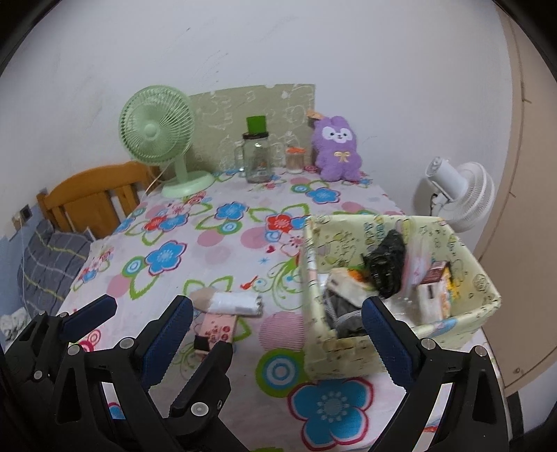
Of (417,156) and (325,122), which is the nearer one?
(325,122)

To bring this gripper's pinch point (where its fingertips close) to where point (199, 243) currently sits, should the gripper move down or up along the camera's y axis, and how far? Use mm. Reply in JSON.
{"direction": "up", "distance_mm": 27}

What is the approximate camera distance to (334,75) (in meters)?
0.509

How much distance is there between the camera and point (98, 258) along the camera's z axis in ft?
1.154

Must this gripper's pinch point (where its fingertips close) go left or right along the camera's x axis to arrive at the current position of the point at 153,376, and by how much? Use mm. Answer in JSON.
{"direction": "left", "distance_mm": 51}

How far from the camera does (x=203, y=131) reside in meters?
0.616

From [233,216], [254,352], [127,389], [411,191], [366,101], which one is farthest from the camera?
[411,191]

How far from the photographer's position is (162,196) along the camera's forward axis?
22.56 inches

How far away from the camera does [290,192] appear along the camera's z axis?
0.523 metres

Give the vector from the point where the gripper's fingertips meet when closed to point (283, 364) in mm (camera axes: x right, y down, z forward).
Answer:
(6, 97, 69)

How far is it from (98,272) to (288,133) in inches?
25.57

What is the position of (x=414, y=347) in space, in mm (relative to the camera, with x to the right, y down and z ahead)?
(53, 42, 62)

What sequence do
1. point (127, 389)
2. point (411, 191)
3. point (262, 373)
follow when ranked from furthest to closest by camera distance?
point (411, 191) > point (262, 373) > point (127, 389)

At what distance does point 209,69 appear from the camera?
0.491 meters

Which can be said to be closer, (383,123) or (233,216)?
(233,216)

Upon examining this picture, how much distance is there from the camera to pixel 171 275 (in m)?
0.312

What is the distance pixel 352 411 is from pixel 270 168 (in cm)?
56.9

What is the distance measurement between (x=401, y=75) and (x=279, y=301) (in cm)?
79.4

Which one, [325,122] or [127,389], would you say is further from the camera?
[325,122]

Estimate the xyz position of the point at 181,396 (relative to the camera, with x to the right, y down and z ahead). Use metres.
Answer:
(-0.039, 0.065, 0.063)

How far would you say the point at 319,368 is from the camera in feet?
0.456

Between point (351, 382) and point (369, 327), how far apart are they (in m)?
0.128

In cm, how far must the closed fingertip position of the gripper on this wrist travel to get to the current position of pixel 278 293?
15.4

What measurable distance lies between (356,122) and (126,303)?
2.533 feet

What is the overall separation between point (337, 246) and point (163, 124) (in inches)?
18.06

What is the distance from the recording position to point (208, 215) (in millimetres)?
457

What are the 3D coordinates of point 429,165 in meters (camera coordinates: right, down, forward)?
(0.548, -0.260, 0.592)
